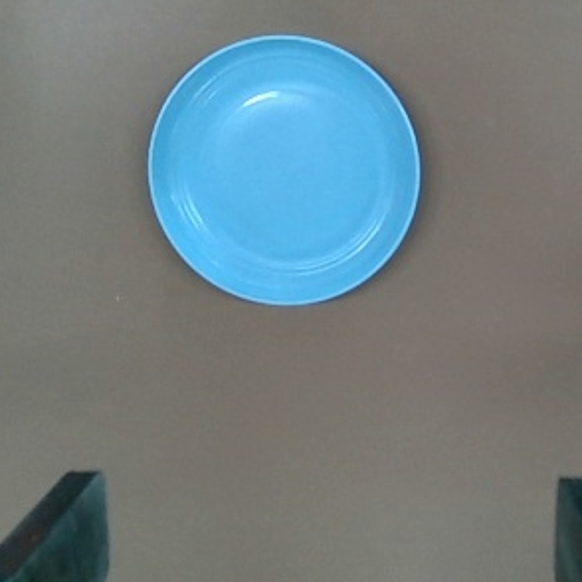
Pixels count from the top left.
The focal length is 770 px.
Tell me if the blue plate is wider than 9 centimetres. Write 1 for yes and 0 for no.
1
